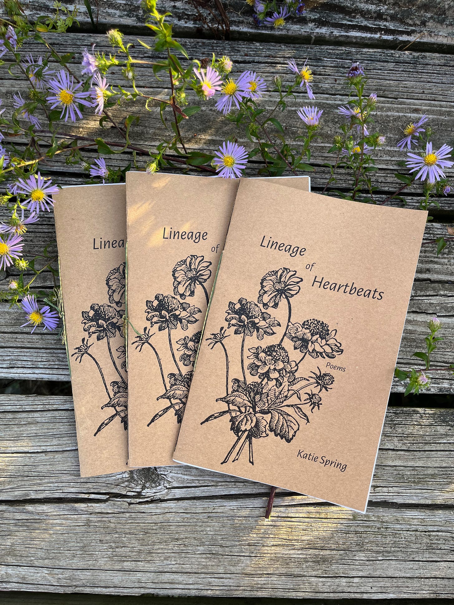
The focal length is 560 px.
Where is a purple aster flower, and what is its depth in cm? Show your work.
Pixel: (67, 95)
Edges: (57, 74), (80, 117)
Size in pixels = √((80 - 57)² + (117 - 74)²) = 49 px
Actual size ≈ 3.6 cm
Depth = focal length × actual size / size in pixels = 560 × 3.6 / 49 = 41.1 cm
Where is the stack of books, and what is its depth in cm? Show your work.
Pixel: (232, 326)
Edges: (63, 280), (393, 368)
Size in pixels = √((393 - 63)² + (368 - 280)²) = 342 px
Actual size ≈ 25.2 cm
Depth = focal length × actual size / size in pixels = 560 × 25.2 / 342 = 41.3 cm
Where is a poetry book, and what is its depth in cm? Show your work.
Pixel: (302, 341)
Edges: (270, 484), (333, 198)
Size in pixels = √((333 - 270)² + (484 - 198)²) = 293 px
Actual size ≈ 21.4 cm
Depth = focal length × actual size / size in pixels = 560 × 21.4 / 293 = 40.9 cm
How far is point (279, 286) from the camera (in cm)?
41.2
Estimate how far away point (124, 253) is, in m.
0.429
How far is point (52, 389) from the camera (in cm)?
46.6
